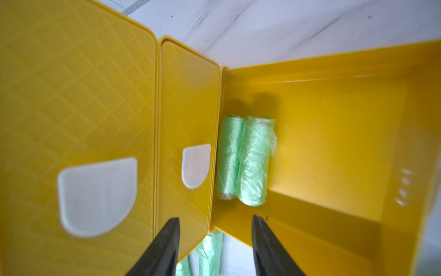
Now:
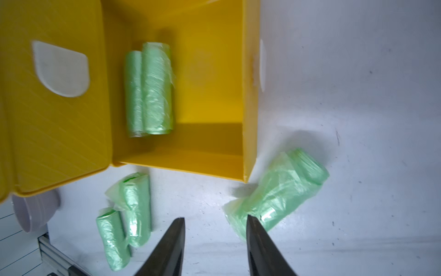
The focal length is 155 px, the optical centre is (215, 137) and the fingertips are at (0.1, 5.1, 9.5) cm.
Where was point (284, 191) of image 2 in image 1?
out of view
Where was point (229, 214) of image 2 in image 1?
out of view
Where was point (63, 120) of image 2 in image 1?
[188, 205]
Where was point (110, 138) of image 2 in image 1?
[211, 209]
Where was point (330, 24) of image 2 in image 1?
out of view
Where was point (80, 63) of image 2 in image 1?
[207, 153]
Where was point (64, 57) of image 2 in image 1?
[198, 154]
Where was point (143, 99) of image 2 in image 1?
[241, 168]
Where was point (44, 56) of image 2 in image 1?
[187, 160]
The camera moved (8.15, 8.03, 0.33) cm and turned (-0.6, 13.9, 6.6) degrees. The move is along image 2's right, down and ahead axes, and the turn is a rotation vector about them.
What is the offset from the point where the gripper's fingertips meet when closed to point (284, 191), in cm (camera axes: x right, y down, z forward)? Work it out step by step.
Same point in image 1: out of view, so can't triangulate
Estimated depth ≈ 15.0 cm
Right of the camera ≈ 6.7 cm
Down from the camera ≈ 4.8 cm
Offset = (right, down, depth) - fingertips = (6.7, 4.8, 15.0) - (0.1, 5.1, 9.5) = (6.6, -0.3, 5.5) cm
Would closing now pinch that exact spot? no
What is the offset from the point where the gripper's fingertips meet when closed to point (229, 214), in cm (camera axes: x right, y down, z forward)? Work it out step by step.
Same point in image 1: out of view, so can't triangulate
Estimated depth ≈ 18.1 cm
Right of the camera ≈ 1.7 cm
Down from the camera ≈ 8.3 cm
Offset = (right, down, depth) - fingertips = (1.7, 8.3, 18.1) - (0.1, 5.1, 9.5) = (1.6, 3.2, 8.6) cm
Would closing now pinch that exact spot? no
